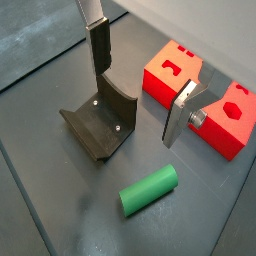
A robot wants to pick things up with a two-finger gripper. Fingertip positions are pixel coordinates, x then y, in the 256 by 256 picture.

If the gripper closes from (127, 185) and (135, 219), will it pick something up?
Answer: Yes

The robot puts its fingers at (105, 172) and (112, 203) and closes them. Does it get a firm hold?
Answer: No

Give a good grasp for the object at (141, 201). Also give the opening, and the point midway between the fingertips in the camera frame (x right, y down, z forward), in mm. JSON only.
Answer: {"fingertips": [[141, 174], [155, 211]], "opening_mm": 53, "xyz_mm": [41, 85, 276]}

